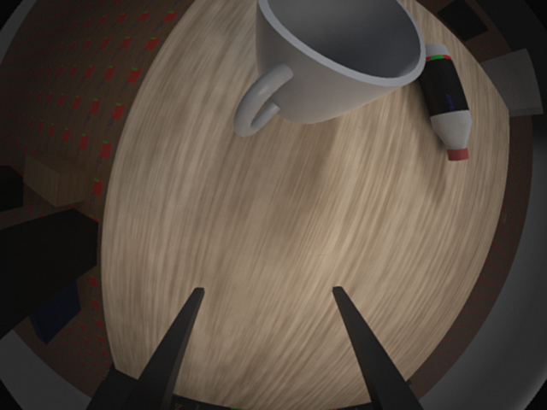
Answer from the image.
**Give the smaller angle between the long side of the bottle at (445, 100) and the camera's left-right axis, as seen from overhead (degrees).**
74°

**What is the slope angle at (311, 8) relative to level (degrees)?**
88°

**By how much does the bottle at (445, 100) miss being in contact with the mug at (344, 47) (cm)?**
10.4 centimeters

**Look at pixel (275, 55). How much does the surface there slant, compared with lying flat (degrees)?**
89°

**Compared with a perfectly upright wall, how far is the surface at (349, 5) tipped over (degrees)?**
1°

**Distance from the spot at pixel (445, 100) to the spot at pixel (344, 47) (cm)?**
12.9 centimeters

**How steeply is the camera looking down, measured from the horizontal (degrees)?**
79°

